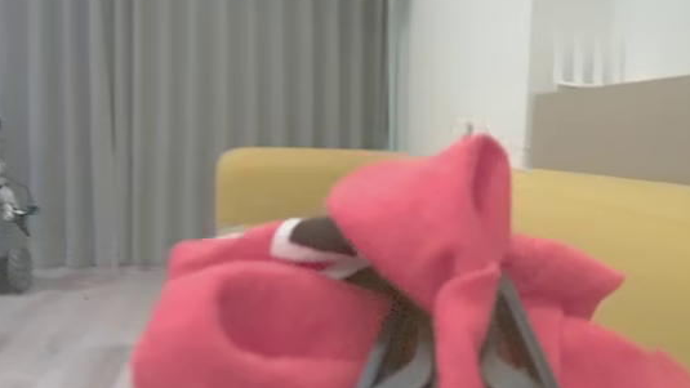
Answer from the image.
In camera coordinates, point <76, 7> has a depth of 349.2 cm.
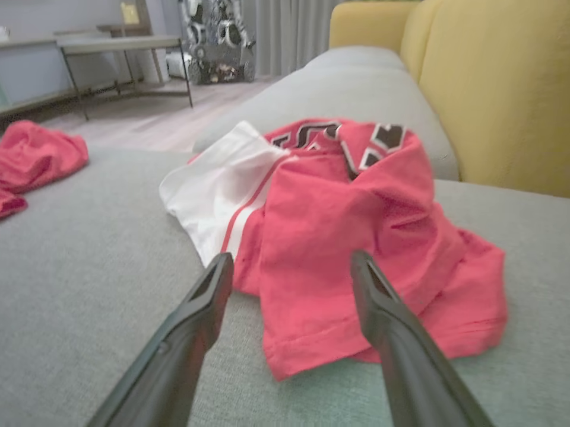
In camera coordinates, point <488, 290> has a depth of 16.4 cm.
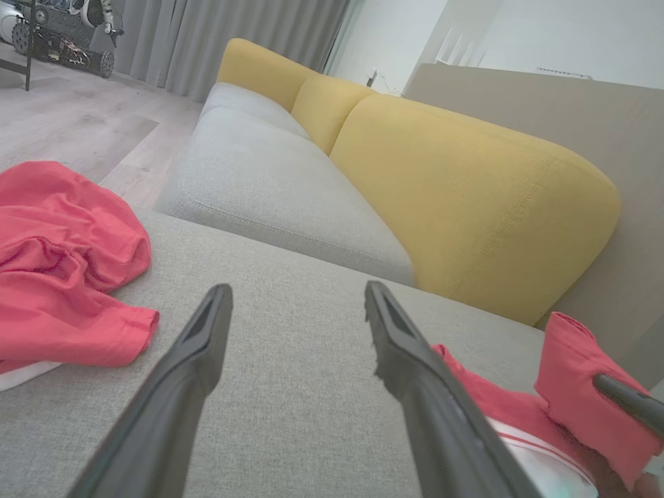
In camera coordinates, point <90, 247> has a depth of 22.2 cm.
